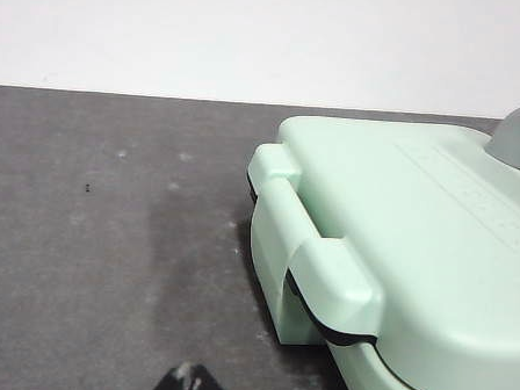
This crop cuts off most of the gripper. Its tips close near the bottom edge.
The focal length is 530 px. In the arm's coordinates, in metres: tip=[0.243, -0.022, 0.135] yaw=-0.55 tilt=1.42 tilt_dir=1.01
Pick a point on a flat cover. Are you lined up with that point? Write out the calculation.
Flat cover: at (423, 268)
Where the gripper would land if it went straight down: below the image
Offset right in the image: about 0.102 m
Offset up in the image: about 0.104 m
Image right, in the arm's axes = (cos(yaw), sin(yaw)) = (cos(-0.55), sin(-0.55)) = (0.853, -0.523)
Image up, in the arm's axes = (-sin(yaw), cos(yaw)) = (0.523, 0.853)
Move = offset right * image right + offset up * image up = 0.102 * (0.853, -0.523) + 0.104 * (0.523, 0.853) = (0.141, 0.035) m
Goal = tip + move = (0.243, -0.022) + (0.141, 0.035) = (0.384, 0.013) m
Distance to move = sqrt(0.141^2 + 0.035^2) = 0.145 m
Lined up (within 0.02 m)? 0.145 >= 0.02, so no
